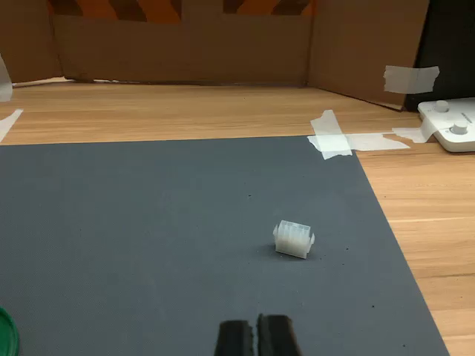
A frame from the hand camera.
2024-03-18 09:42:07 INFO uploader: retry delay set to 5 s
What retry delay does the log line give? The retry delay is 5 s.
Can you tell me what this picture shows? A small white plastic piece sits on a dark gray mat taped to a wooden table, with cardboard behind it and the dark tips of a gripper at the bottom edge.
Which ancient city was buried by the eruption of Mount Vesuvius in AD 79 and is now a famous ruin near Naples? Pompeii was buried by the eruption of Mount Vesuvius in AD 79.
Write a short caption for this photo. Small white plastic piece on a dark mat
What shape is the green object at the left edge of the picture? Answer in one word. Round
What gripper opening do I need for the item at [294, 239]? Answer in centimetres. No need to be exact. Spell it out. three centimetres
